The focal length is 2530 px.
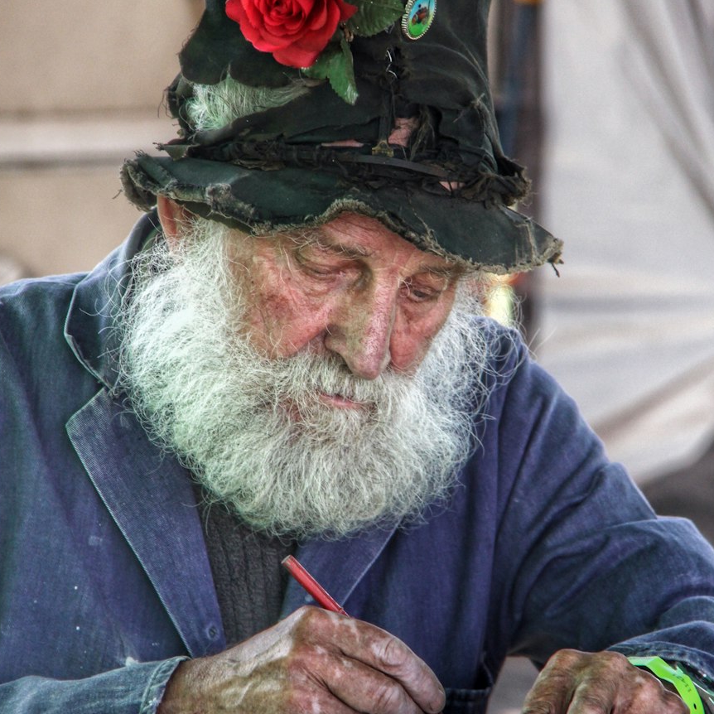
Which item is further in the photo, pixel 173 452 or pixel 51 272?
pixel 51 272

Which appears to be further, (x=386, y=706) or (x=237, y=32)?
(x=237, y=32)

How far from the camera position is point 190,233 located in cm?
489

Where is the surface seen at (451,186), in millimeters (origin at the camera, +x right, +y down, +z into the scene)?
(168, -305, 4529)

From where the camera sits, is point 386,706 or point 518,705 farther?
point 518,705

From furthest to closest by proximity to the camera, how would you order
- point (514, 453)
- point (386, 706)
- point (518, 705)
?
point (518, 705)
point (514, 453)
point (386, 706)

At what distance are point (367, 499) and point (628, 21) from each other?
4.29 meters

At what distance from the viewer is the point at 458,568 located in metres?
5.09

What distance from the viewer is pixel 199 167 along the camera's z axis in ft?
14.6

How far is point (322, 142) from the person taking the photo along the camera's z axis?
4352mm

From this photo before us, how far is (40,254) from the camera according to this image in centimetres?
1018

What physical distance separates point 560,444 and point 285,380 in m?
0.88

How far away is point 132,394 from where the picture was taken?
16.1ft

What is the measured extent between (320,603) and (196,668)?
0.32 meters

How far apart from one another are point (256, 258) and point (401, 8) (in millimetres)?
587

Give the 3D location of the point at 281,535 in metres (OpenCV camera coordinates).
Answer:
(-0.15, 0.34, 4.88)

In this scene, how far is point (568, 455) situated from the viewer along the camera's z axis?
5.28 m

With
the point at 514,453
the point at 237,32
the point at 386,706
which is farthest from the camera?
the point at 514,453

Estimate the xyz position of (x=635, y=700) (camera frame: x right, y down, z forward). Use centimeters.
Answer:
(42, 52, 381)

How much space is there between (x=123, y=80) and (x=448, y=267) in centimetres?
567

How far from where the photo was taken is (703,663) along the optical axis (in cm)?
420

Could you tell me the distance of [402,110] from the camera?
14.5 ft

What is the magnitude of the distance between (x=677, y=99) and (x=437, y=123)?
4413 mm
